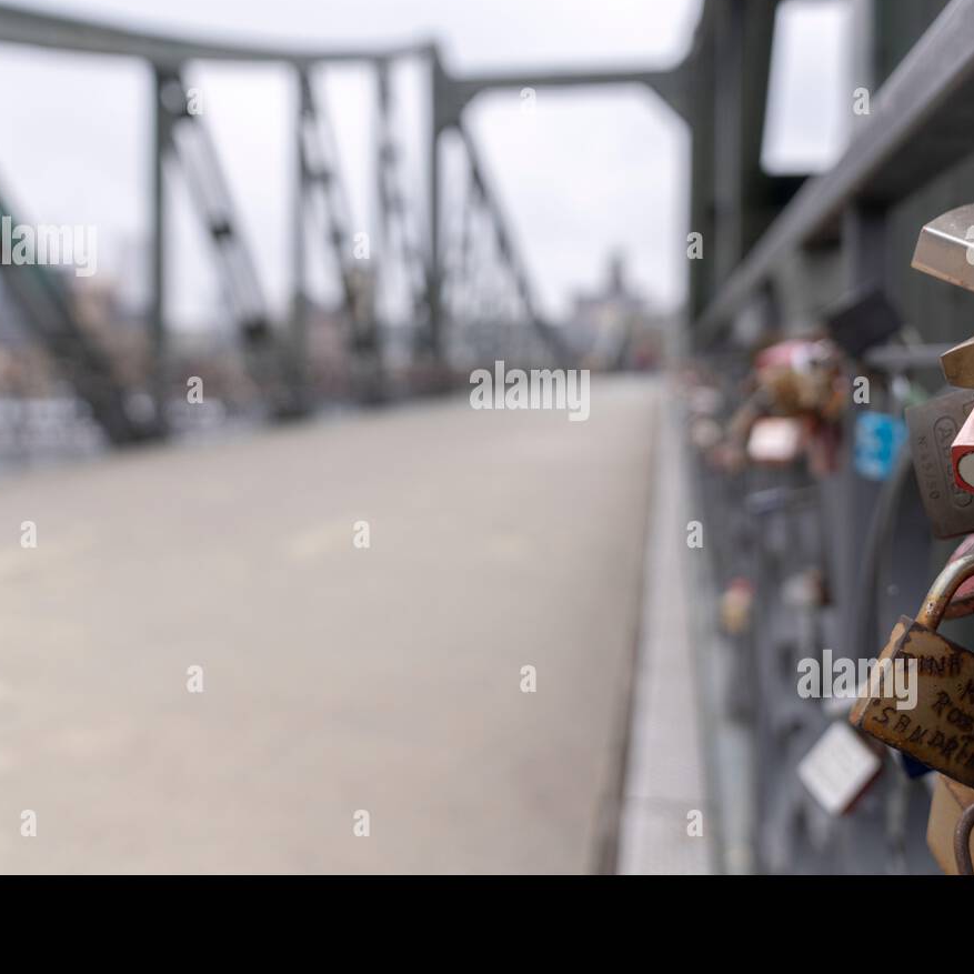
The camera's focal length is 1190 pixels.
How far does the padlock located at x=937, y=689 lie from the point of view of this shot (m)? Leave out the unit. Answer: 0.349
